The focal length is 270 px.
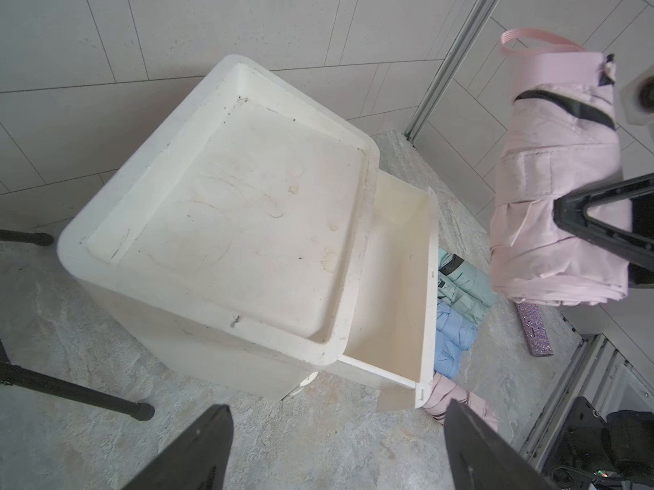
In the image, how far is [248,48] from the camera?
43.1 centimetres

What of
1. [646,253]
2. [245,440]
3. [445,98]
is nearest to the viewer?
[646,253]

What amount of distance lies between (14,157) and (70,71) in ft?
0.421

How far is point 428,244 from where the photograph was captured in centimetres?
32.5

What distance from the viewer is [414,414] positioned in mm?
439

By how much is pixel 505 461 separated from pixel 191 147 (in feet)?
0.956

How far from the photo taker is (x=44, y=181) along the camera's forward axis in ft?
1.307

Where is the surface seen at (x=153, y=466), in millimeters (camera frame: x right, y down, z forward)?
(-42, 50, 66)

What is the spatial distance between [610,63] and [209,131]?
1.073ft

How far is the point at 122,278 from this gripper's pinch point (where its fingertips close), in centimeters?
15.6

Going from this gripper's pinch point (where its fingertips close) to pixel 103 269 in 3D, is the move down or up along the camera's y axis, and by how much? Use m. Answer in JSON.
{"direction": "up", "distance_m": 0.040}

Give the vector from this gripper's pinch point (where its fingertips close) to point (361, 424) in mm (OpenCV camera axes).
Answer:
(50, 206, 318)

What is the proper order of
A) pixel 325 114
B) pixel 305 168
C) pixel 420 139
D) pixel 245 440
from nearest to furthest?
pixel 305 168
pixel 325 114
pixel 245 440
pixel 420 139

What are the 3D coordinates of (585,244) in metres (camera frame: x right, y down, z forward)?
(0.165, 0.000, 0.166)

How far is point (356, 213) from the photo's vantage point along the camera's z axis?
290 millimetres

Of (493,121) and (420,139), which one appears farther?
(420,139)

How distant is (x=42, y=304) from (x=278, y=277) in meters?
0.380

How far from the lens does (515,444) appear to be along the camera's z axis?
46.2 centimetres

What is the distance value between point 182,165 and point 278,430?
13.46 inches

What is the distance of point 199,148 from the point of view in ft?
0.903

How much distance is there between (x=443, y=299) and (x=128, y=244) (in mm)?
506

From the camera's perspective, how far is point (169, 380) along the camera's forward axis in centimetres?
37.9

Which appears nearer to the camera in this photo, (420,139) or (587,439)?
(587,439)

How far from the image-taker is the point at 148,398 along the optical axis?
36.5cm

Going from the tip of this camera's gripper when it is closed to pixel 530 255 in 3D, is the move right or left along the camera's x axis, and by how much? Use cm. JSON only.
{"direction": "right", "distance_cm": 13.1}

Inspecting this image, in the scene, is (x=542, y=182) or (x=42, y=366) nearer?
(x=542, y=182)

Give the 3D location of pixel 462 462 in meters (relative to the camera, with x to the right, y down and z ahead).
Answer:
(0.040, 0.060, 0.076)
